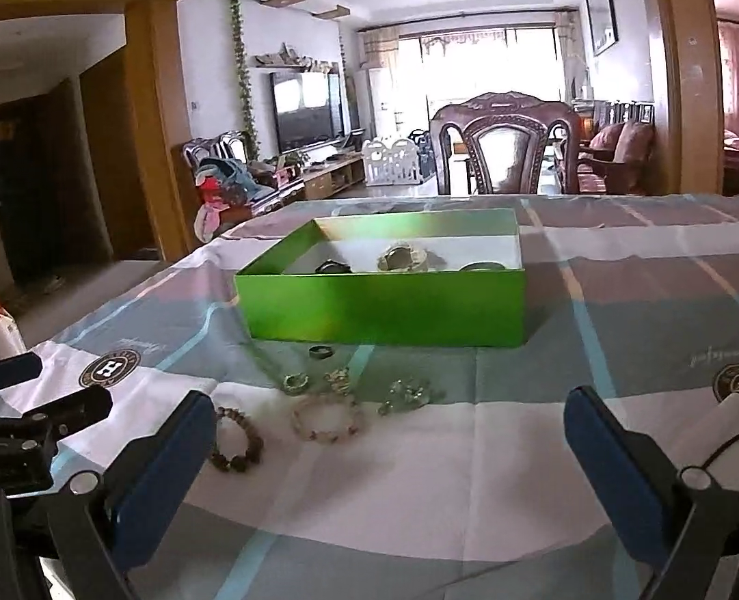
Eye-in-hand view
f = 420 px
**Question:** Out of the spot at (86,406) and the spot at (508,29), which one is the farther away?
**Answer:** the spot at (508,29)

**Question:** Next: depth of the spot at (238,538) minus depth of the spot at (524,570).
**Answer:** about 4.2 cm

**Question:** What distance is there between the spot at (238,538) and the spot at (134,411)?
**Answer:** about 18.8 cm

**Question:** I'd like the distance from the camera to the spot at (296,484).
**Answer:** about 25.2 cm

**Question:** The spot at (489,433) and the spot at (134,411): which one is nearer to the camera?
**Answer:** the spot at (489,433)

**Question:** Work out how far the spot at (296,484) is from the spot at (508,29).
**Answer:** about 620.5 cm

